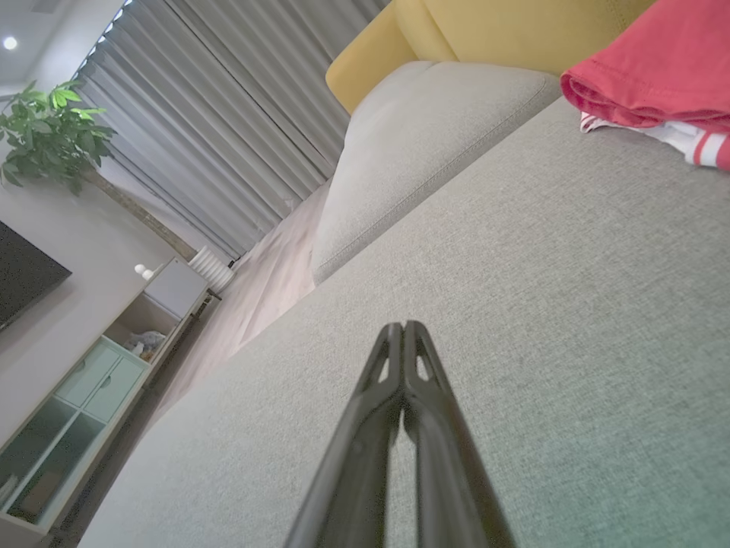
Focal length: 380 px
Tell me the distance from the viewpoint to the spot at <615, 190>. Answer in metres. 0.206
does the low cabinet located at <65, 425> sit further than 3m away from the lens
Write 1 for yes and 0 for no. 0
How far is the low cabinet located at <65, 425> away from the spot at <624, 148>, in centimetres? 248.1
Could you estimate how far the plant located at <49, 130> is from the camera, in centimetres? 273.0
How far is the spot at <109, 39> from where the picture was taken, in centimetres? 331.6
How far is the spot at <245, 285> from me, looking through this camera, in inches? 114.1
